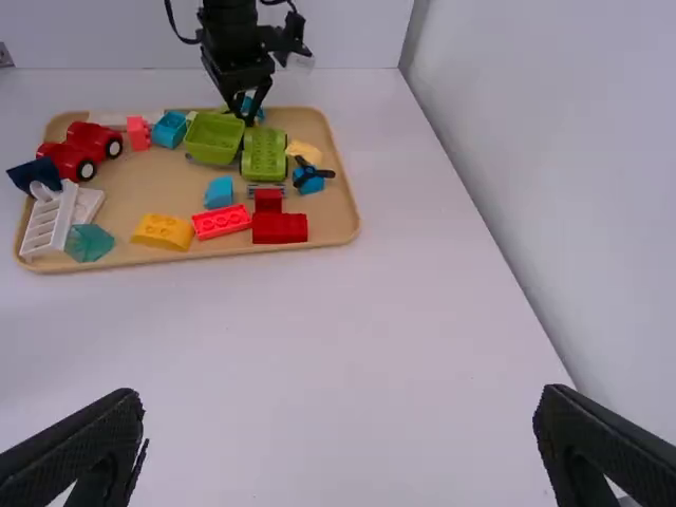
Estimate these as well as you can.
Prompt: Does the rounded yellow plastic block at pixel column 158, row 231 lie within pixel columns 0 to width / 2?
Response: yes

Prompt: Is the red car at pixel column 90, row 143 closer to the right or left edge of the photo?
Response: left

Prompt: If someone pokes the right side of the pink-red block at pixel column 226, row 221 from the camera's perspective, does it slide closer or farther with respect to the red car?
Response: closer

